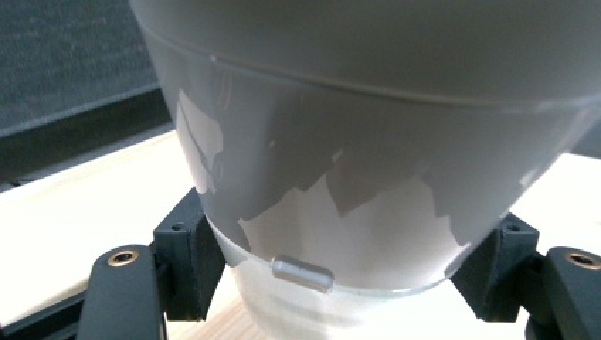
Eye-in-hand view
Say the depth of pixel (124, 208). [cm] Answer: 30.3 cm
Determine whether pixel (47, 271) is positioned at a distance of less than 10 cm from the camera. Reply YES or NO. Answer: NO
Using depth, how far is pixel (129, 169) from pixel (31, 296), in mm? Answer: 145 mm
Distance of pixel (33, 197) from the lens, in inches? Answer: 12.1 in
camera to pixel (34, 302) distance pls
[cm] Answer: 23.6 cm
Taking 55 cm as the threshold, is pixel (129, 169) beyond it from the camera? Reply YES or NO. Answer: NO
